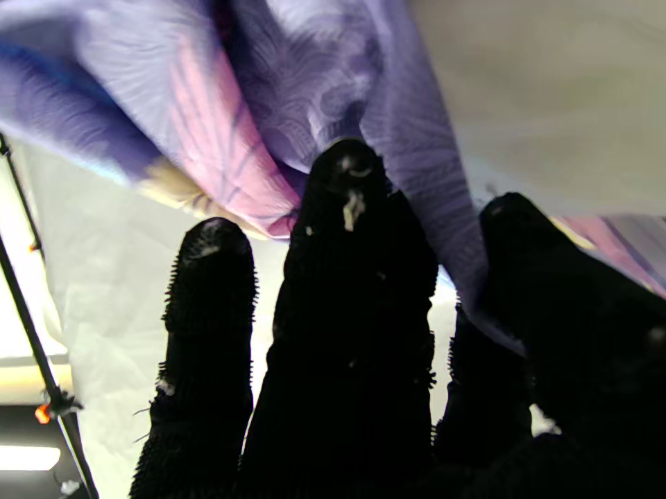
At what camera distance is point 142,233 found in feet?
2.204

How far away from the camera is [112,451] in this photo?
0.769 m

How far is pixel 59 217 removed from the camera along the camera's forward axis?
0.693m

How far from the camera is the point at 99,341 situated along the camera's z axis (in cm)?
72.8

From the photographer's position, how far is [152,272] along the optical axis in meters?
0.680

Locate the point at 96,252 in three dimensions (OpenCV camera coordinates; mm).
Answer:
(-407, 6, 695)

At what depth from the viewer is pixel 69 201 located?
0.685m

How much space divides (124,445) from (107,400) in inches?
3.86

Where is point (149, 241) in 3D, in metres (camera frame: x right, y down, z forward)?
(-0.308, -0.013, 0.672)

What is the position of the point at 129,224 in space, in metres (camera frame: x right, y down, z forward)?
(-0.341, -0.042, 0.674)

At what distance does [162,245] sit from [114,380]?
28.5cm

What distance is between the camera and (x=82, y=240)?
695 millimetres

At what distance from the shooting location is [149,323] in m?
0.699

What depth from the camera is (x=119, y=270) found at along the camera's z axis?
0.693m
